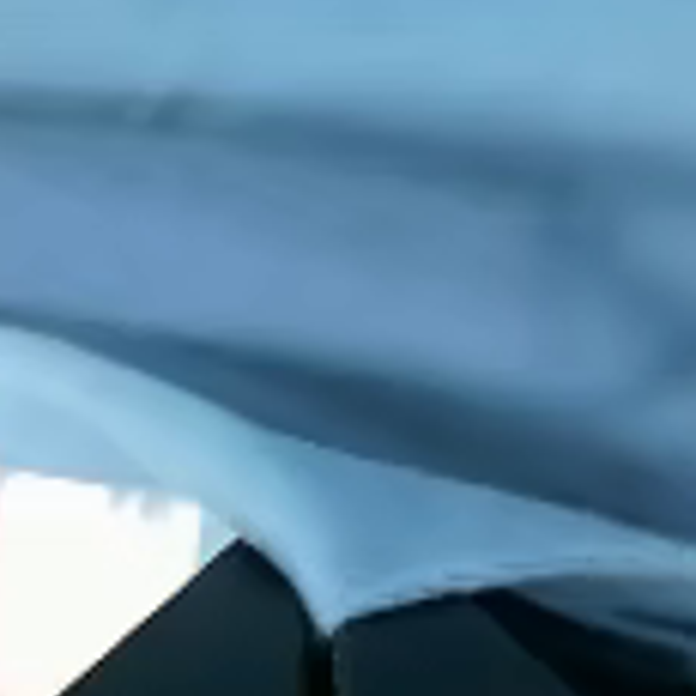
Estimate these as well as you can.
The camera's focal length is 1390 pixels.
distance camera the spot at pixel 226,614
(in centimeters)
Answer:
The camera is 15.1 cm from the spot at pixel 226,614.
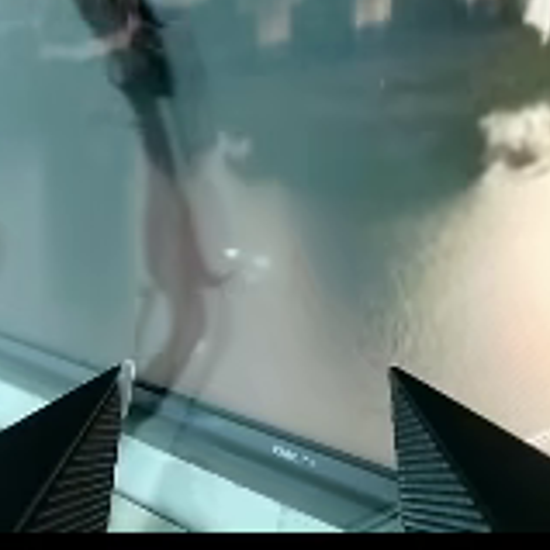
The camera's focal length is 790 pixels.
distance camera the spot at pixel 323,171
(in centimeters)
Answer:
The camera is 38.1 cm from the spot at pixel 323,171.
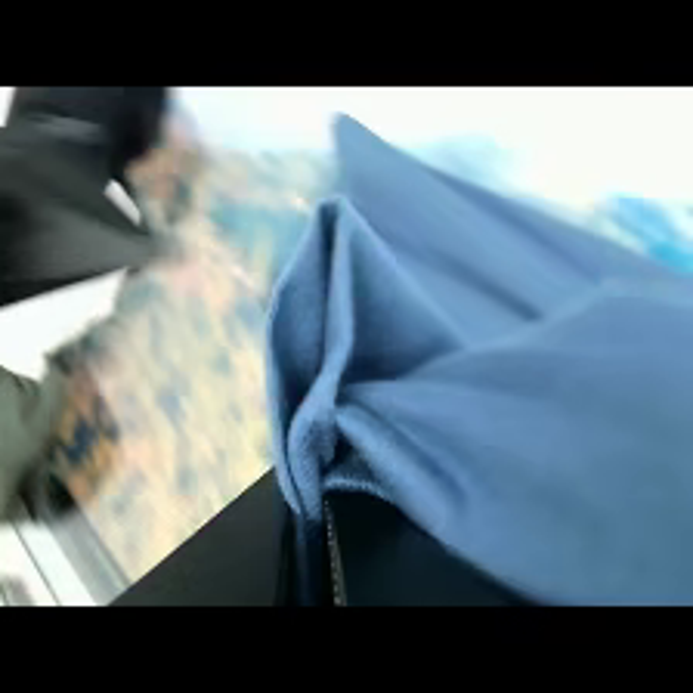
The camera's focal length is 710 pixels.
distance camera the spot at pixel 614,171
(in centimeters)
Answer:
The camera is 37.9 cm from the spot at pixel 614,171.
